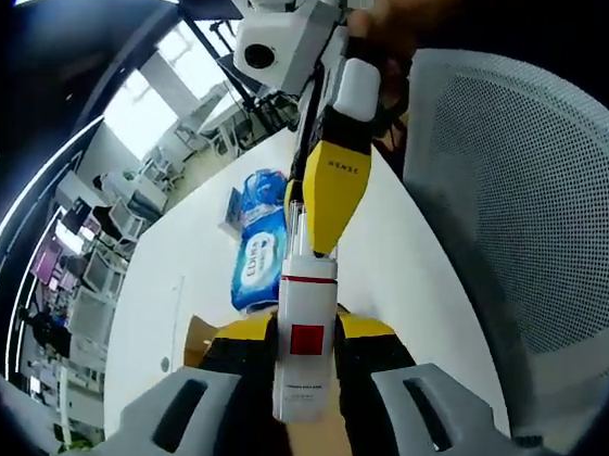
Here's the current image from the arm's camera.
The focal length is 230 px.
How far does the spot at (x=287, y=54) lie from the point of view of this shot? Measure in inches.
About 5 inches from the camera.
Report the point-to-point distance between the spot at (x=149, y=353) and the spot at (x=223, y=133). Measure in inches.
approx 82 inches
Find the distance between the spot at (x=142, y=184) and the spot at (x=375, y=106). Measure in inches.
Roughly 174 inches.
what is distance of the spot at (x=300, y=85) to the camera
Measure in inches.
It's 6 inches away.
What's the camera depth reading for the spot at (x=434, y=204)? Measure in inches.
Looks like 11 inches.
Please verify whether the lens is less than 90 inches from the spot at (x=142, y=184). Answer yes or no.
no
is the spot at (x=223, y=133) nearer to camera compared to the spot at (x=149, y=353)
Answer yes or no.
no
